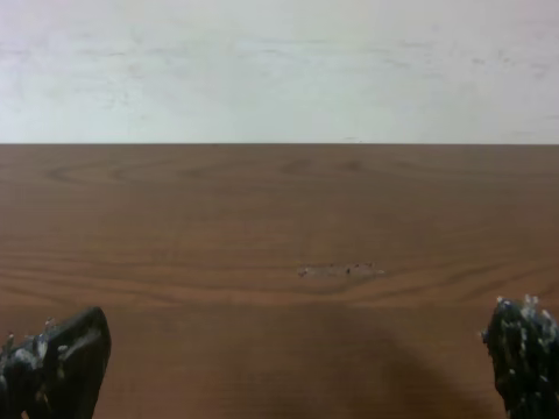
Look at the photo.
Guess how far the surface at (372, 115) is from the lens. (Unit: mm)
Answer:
approximately 572 mm
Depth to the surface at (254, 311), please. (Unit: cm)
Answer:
approximately 32.1 cm
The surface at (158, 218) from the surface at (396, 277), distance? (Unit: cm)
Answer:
approximately 27.3 cm
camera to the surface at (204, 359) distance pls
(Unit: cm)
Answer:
approximately 28.3 cm
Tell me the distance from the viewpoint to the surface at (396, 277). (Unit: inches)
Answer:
approximately 13.9 in
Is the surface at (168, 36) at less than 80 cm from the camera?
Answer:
yep
